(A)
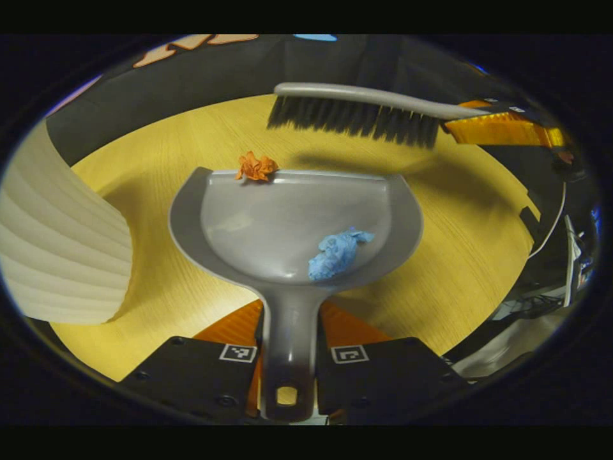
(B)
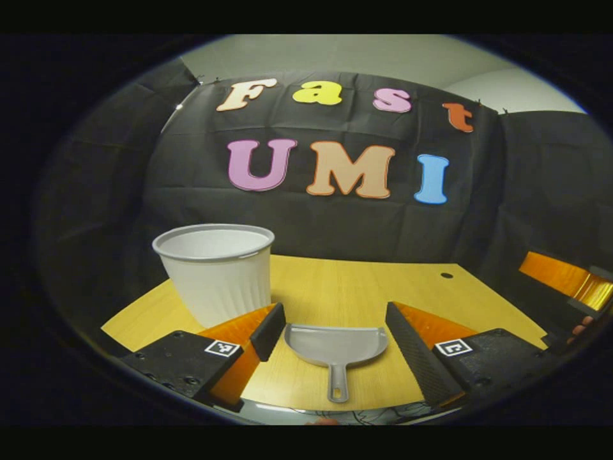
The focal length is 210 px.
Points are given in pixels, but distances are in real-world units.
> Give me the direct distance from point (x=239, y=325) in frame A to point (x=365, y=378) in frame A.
0.071 meters
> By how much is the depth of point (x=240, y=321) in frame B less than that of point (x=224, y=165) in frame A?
0.127 meters
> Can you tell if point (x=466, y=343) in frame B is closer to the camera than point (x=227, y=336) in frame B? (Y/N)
Y
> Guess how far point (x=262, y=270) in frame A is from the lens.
0.152 meters
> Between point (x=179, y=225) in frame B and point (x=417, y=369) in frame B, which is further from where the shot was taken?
point (x=179, y=225) in frame B
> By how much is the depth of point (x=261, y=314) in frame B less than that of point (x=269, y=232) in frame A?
0.044 meters
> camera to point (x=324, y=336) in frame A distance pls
0.088 meters
